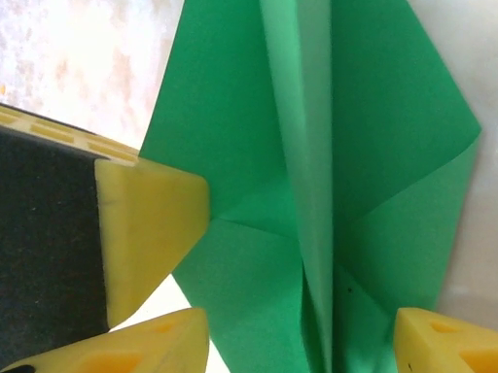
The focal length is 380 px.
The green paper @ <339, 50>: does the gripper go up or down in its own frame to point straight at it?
up
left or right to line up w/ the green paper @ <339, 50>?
right
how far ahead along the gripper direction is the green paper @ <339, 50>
4.0 cm
